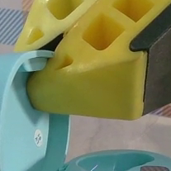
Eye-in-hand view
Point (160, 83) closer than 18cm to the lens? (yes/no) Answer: yes
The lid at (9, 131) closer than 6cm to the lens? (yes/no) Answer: no
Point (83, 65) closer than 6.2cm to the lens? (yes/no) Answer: no
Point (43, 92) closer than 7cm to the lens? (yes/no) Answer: no
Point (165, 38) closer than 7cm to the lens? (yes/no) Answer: no
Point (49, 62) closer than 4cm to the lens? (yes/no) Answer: no
